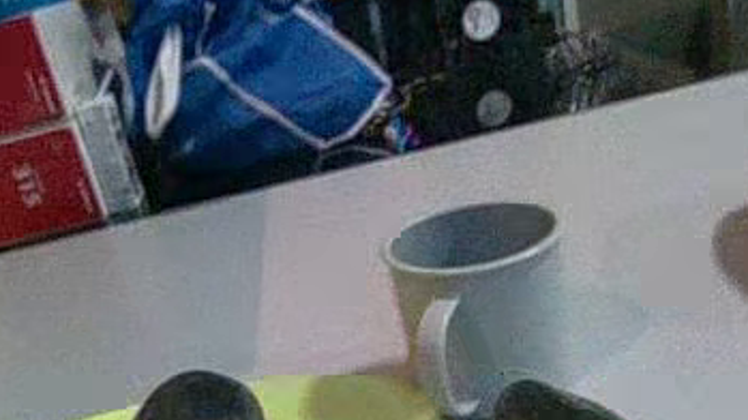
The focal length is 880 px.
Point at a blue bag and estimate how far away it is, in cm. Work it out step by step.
Position in the image: (271, 84)
Endpoints: (129, 60), (369, 60)
Size in the image = 369 − 129 = 240 px
Physical size ≈ 24.5 cm
Distance = focal length × physical size ÷ size in the image = 880 × 24.5 ÷ 240 = 89.8 cm
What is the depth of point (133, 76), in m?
0.88
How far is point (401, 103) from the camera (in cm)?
100.3
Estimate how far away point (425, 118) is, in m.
1.09
